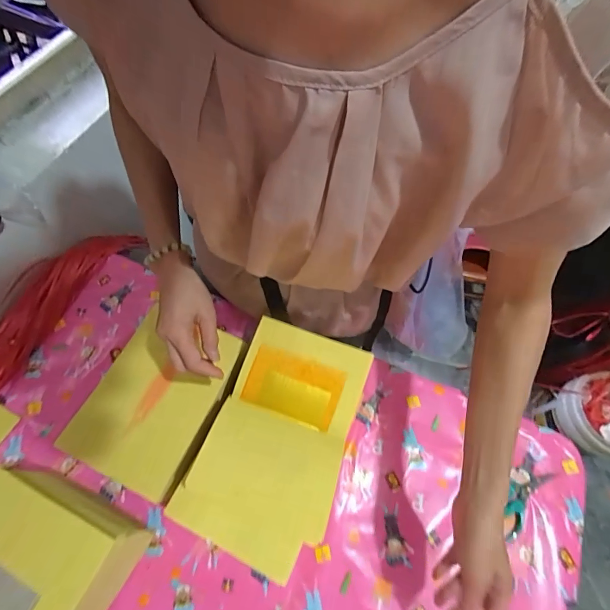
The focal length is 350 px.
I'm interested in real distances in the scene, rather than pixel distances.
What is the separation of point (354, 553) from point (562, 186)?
0.511 metres

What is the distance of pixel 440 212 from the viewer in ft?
0.836

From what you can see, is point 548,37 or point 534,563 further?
point 534,563

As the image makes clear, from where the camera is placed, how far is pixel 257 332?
0.478m

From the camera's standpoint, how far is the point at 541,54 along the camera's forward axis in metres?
0.175

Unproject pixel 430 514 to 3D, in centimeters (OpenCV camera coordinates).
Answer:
(18.1, 30.5, 51.4)

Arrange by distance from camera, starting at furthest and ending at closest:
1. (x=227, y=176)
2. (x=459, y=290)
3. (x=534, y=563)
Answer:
1. (x=459, y=290)
2. (x=534, y=563)
3. (x=227, y=176)

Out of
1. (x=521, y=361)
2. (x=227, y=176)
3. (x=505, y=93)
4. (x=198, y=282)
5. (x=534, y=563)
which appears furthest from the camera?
(x=534, y=563)

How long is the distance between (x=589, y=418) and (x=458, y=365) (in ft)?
1.320

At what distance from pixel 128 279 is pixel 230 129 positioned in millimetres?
532

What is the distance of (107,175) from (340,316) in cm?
62.2

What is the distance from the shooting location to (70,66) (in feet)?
2.204

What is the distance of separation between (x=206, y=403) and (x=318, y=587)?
289 mm

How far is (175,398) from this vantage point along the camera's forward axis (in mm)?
509

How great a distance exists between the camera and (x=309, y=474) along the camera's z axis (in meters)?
0.426

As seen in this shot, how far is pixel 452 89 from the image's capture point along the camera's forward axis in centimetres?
18.6

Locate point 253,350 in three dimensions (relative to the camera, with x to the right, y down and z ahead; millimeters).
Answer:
(-69, 61, 474)

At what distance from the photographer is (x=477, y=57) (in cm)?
17.7

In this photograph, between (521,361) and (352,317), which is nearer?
(521,361)

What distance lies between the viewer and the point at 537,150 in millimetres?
203

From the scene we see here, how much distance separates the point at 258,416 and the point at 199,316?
14.8 centimetres

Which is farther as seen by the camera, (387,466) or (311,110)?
(387,466)

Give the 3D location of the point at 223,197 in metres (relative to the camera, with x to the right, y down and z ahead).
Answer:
(-0.066, -0.087, 0.287)
